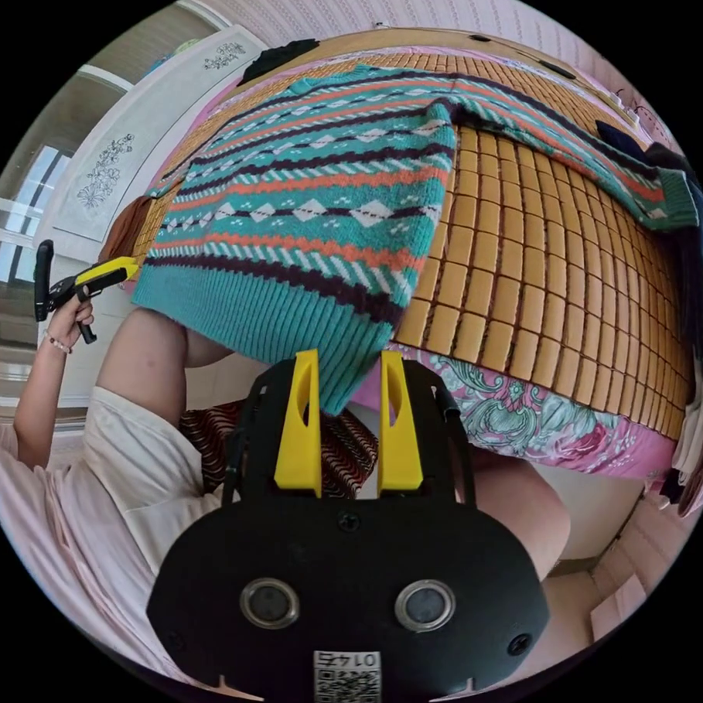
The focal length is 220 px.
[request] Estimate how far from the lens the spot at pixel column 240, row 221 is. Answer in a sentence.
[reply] It's 0.224 metres away.
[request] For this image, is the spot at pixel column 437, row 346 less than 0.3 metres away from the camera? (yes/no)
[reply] Yes
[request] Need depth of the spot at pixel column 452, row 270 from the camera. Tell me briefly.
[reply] About 0.167 metres.
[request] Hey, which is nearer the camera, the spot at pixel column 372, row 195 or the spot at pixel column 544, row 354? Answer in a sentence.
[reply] The spot at pixel column 544, row 354 is closer.
